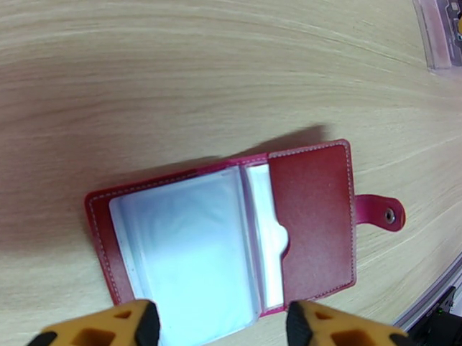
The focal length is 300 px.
How far away does the small folding card holder at column 312, row 222 sit from the point where this was shot (m)? Just the number. 0.178
Should the hand be moved left or right to match up with the small folding card holder at column 312, row 222? right
